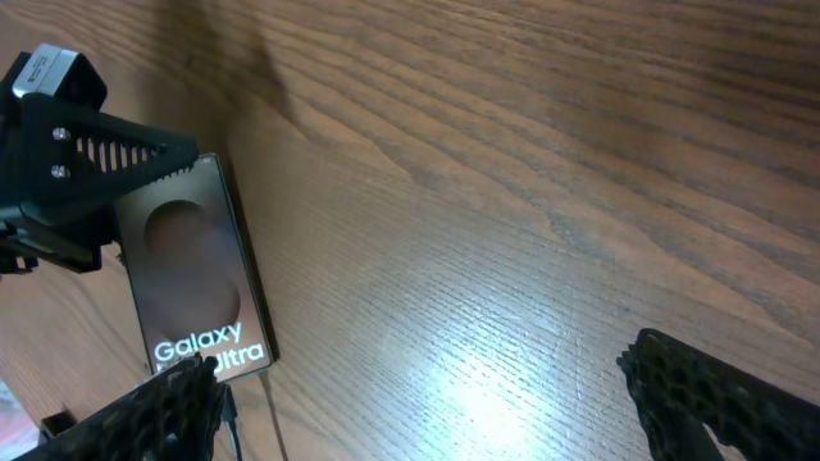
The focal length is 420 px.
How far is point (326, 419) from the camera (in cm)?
27.7
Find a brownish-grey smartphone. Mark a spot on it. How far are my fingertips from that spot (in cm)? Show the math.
Where the fingertips would meet: pixel (405, 381), depth ≈ 9.5 cm
Brownish-grey smartphone: pixel (183, 249), depth ≈ 29.2 cm
Ahead = object depth - fingertip depth = 29.2 - 9.5 = 19.7 cm
Right of the fingertips ≈ -15.7 cm
Down from the fingertips ≈ -2.0 cm
Total distance = √(ahead² + right² + down²) = √(19.7² + (-15.7)² + (-2.0)²) = 25.3 cm
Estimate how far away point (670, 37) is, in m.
0.177
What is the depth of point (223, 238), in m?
0.296
